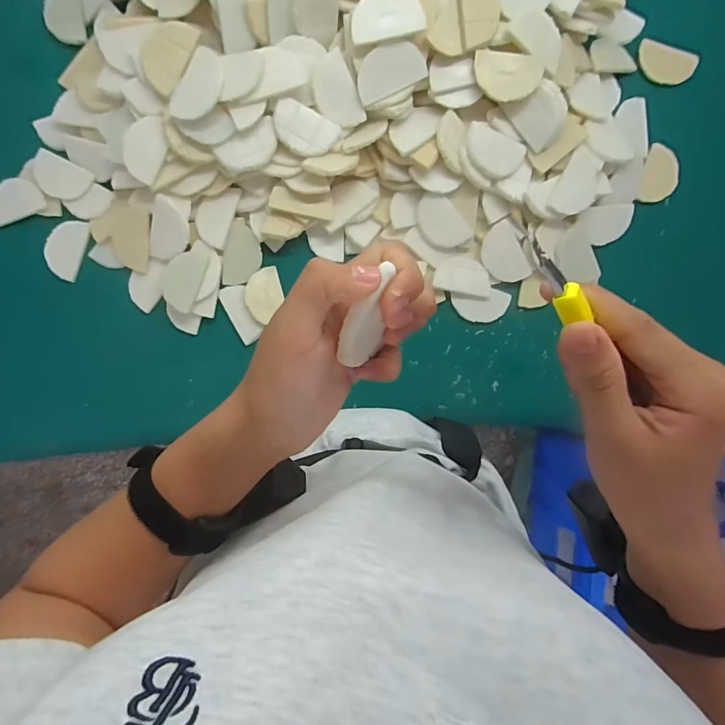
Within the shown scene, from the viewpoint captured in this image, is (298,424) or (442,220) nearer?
(298,424)

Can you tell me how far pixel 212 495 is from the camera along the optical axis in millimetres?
230

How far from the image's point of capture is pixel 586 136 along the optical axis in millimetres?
500

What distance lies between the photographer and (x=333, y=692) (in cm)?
14.1

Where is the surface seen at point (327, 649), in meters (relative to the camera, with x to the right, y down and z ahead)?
(-0.012, 0.098, 0.150)

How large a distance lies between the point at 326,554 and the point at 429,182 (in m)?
0.419

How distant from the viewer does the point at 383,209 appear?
0.505 metres

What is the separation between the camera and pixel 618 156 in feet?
1.624

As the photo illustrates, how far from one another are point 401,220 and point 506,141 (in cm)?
13.2

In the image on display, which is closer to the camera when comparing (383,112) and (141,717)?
(141,717)

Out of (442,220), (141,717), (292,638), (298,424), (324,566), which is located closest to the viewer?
(141,717)

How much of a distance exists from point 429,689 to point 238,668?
0.217 feet

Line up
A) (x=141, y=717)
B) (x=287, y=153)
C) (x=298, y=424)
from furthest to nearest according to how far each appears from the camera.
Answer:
(x=287, y=153), (x=298, y=424), (x=141, y=717)

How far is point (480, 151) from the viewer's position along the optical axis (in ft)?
1.563

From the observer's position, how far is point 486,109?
18.39 inches

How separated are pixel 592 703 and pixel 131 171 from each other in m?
0.527

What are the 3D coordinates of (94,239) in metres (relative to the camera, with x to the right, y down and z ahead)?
(-0.302, -0.138, 0.486)

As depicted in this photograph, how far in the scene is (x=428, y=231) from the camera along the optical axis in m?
0.511

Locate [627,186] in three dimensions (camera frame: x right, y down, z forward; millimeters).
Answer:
(294, -196, 524)

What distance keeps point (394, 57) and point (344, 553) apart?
1.486 feet

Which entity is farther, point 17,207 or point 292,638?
point 17,207

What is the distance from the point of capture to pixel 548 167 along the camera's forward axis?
490 mm

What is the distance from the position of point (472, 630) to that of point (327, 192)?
41.3 cm
